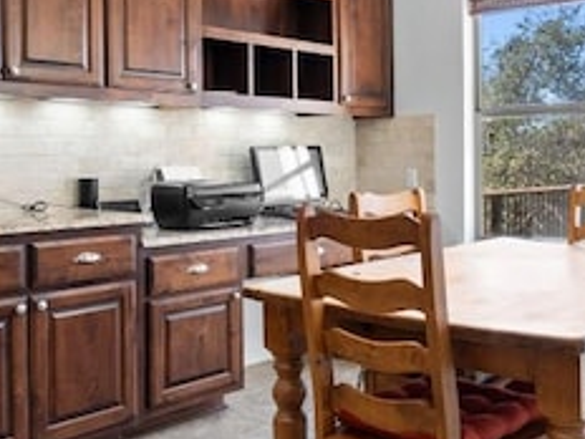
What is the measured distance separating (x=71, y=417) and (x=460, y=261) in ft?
5.11

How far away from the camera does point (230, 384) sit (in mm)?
3539

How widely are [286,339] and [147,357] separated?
121 cm

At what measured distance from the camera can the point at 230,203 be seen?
358 centimetres

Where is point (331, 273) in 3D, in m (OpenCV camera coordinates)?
(0.10, 0.13, 1.87)

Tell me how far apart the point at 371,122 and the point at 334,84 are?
0.59m

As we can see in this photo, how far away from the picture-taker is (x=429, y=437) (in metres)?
1.79

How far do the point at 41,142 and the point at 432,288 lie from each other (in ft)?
7.80

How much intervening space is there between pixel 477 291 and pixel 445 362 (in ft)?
1.52

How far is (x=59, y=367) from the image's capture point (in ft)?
9.62

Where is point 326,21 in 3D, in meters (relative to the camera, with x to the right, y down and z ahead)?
(0.21, -1.15, 4.32)

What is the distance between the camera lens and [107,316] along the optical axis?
306 cm

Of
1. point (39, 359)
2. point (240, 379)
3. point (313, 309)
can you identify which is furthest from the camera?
point (240, 379)

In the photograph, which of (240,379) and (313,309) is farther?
(240,379)

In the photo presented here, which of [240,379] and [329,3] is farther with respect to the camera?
[329,3]

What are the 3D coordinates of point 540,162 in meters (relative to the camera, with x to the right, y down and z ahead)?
(1.40, -0.32, 4.13)

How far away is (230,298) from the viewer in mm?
3498

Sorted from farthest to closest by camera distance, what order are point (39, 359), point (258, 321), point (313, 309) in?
point (258, 321) → point (39, 359) → point (313, 309)

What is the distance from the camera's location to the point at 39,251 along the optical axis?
112 inches

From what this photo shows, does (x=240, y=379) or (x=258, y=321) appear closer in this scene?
(x=240, y=379)

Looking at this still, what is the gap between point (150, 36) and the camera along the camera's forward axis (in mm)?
3410

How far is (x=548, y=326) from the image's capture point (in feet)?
5.36

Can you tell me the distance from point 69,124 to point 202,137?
0.74 m
